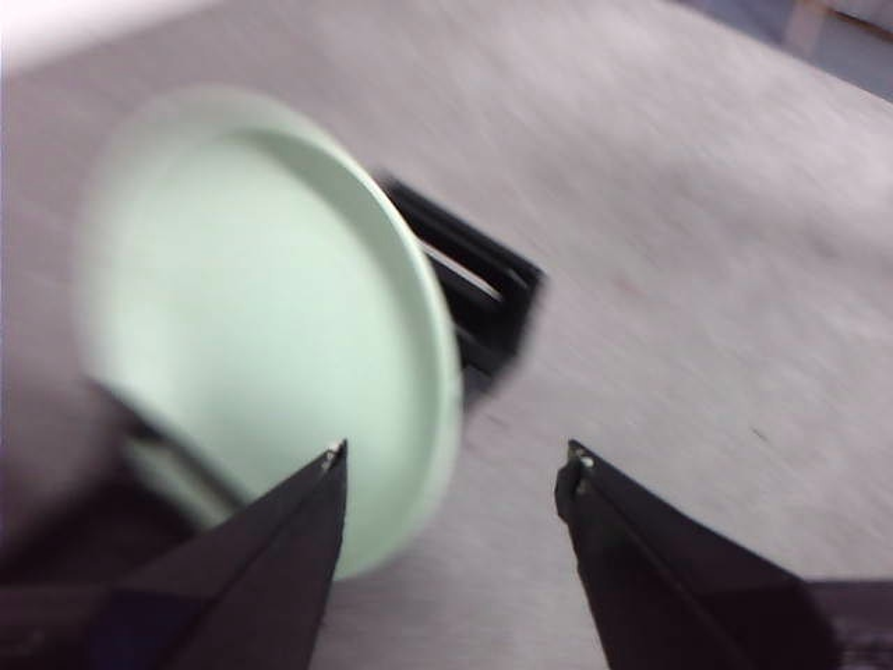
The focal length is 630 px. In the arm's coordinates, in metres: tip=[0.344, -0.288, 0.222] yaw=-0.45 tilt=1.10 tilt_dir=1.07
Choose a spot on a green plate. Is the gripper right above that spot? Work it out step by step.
Green plate: pixel (264, 306)
Where the gripper would land: below the picture
Offset right in the picture: about -0.082 m
Offset up in the picture: about 0.142 m
Picture right, in the arm's axes = (cos(yaw), sin(yaw)) = (cos(-0.45), sin(-0.45)) = (0.900, -0.435)
Picture up, in the arm's axes = (-sin(yaw), cos(yaw)) = (0.435, 0.900)
Move = offset right * picture right + offset up * picture up = -0.082 * (0.900, -0.435) + 0.142 * (0.435, 0.900) = (-0.012, 0.163) m
Target = tip + move = (0.344, -0.288) + (-0.012, 0.163) = (0.332, -0.125) m
Length of the move = sqrt((-0.012)^2 + 0.163^2) = 0.163 m
Lined up (within 0.02 m)? 0.163 >= 0.02, so no
